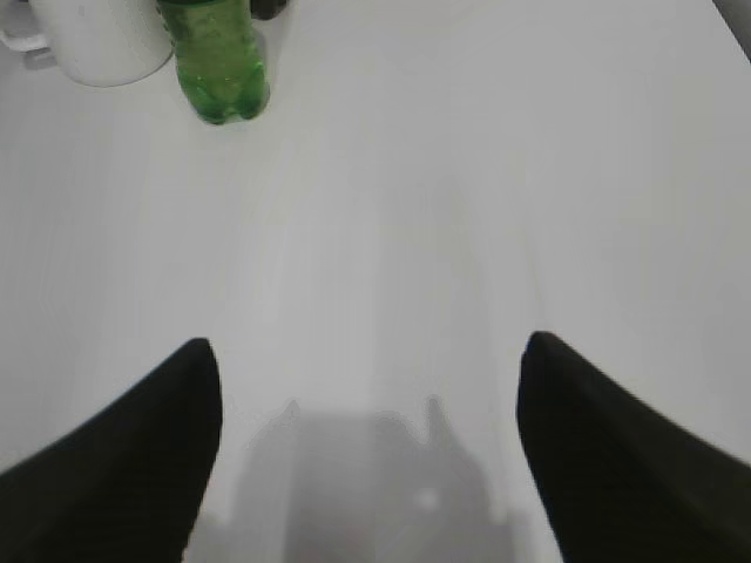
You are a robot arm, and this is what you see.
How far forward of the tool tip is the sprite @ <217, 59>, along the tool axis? Around 28.6 centimetres
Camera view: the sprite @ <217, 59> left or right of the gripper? Left
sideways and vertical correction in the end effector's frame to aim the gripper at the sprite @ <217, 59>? Left by 9.2 centimetres, then up by 3.8 centimetres
